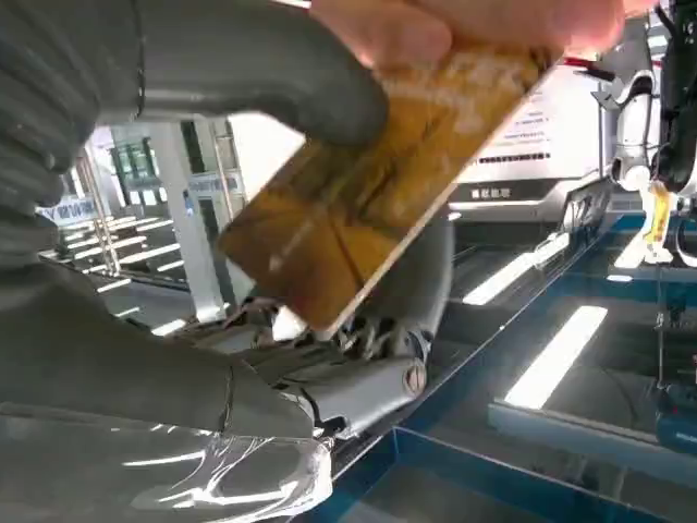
Operator: How far is the spot at pixel <420, 409> from where the picture was taken?
Robot: 2.42 meters
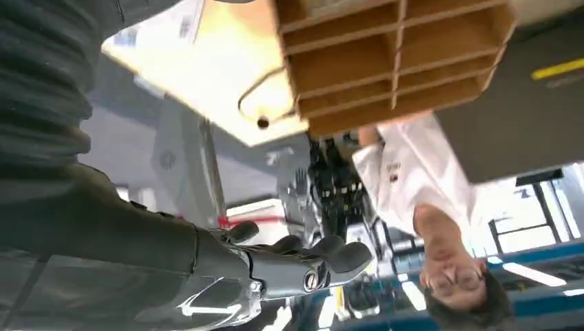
Operator: How far is the spot at pixel <472, 34> from where the picture was taken?
Robot: 0.28 meters
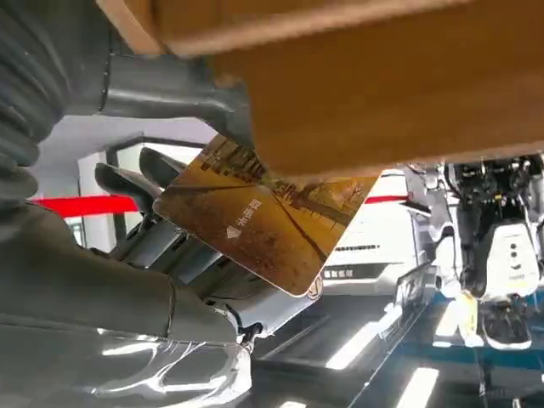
Operator: How far is the spot at pixel <518, 325> from where the picture was taken?
Robot: 1.83 meters
